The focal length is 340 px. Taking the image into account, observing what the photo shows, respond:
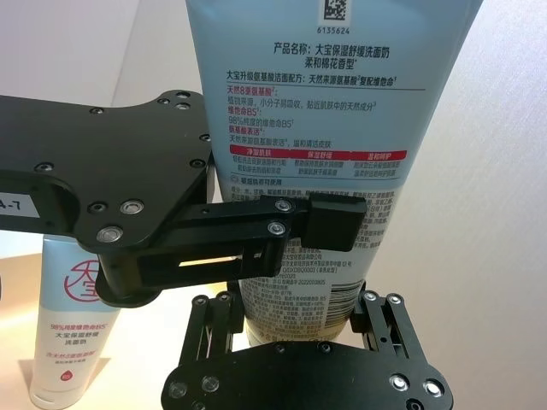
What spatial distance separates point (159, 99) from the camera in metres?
0.135

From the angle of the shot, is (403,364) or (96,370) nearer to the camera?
(403,364)

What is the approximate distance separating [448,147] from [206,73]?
327mm

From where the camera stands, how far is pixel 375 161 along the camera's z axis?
108mm

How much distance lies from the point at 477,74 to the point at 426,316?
26.1 cm

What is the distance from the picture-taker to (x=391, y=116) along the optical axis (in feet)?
0.325

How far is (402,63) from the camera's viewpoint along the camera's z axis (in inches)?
3.56

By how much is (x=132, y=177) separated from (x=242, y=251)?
39mm

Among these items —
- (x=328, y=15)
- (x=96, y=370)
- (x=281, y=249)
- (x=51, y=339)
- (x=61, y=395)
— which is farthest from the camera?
(x=96, y=370)

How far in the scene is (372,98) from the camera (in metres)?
0.096

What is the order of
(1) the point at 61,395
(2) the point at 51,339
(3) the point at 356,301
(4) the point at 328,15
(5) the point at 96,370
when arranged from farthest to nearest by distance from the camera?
1. (5) the point at 96,370
2. (1) the point at 61,395
3. (2) the point at 51,339
4. (3) the point at 356,301
5. (4) the point at 328,15

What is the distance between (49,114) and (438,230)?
36.0 centimetres

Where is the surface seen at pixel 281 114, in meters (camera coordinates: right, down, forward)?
(0.002, -0.027, 0.098)

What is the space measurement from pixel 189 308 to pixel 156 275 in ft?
1.391

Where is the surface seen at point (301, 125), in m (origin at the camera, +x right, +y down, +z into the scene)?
(0.008, -0.024, 0.100)

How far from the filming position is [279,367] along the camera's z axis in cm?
11.3

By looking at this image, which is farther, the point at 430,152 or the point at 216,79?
the point at 430,152

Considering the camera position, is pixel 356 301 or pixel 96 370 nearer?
pixel 356 301

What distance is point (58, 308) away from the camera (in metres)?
0.273

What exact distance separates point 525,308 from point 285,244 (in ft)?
1.110

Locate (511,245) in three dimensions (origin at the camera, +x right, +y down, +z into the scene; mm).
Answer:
(233, 40, 328)

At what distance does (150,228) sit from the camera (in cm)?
8.8

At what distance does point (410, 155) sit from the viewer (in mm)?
109
